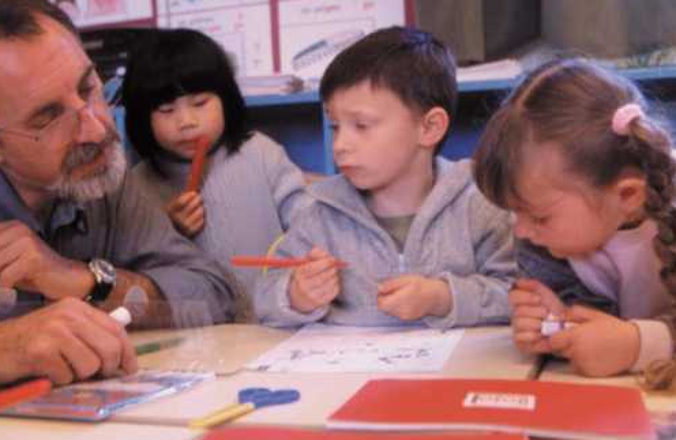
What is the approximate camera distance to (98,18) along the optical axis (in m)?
2.08

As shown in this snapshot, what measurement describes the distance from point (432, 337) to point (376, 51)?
20.8 inches

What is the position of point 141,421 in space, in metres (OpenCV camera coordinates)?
(-0.19, 0.20, 0.78)

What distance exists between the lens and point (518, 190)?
996 mm

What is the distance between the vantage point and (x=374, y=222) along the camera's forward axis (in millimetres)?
1350

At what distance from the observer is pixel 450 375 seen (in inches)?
35.9

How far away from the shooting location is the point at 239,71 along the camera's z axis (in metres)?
2.26

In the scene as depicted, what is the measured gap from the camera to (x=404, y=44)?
1406 mm

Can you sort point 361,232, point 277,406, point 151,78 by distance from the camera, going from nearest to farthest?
point 277,406, point 361,232, point 151,78

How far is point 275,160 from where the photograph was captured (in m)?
1.74

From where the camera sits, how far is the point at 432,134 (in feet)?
4.69

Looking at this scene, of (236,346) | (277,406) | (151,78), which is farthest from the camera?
(151,78)

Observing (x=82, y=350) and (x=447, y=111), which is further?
(x=447, y=111)

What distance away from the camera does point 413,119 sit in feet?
4.60

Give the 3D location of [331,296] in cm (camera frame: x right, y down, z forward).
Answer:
(-1, 12, 126)

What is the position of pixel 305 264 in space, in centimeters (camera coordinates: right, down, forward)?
(-5, 7, 125)

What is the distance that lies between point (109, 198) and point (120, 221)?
0.15ft

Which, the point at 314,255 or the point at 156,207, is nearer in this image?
the point at 314,255

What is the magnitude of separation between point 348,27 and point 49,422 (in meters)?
1.66

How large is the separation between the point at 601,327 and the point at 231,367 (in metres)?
0.45

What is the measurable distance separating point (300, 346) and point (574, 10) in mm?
1252

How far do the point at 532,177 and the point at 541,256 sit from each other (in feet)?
0.60

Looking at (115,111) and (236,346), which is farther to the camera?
(115,111)
